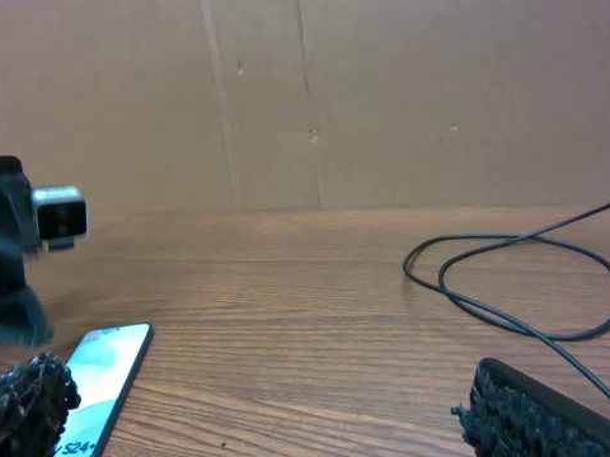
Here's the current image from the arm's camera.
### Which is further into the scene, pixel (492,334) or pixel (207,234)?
pixel (207,234)

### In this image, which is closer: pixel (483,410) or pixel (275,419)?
pixel (483,410)

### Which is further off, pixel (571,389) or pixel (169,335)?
pixel (169,335)

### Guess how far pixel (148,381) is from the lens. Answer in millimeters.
357mm

